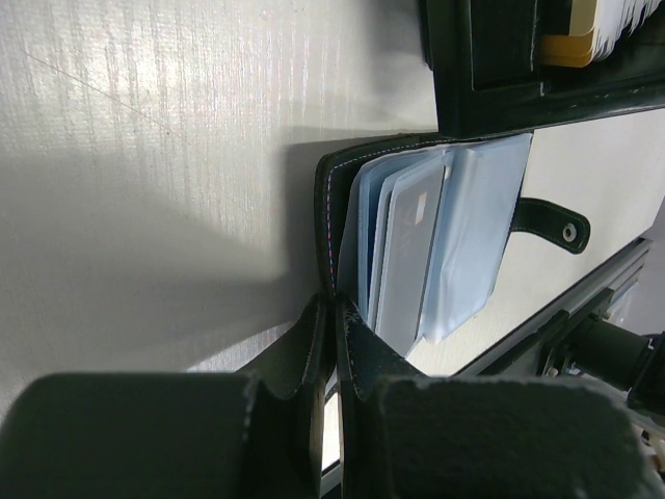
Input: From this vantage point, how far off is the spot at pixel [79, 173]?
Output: 3.1 inches
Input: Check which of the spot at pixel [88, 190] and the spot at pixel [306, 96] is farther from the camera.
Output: The spot at pixel [306, 96]
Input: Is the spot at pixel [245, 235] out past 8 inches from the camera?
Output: No
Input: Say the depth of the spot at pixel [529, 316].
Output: 15.1 inches
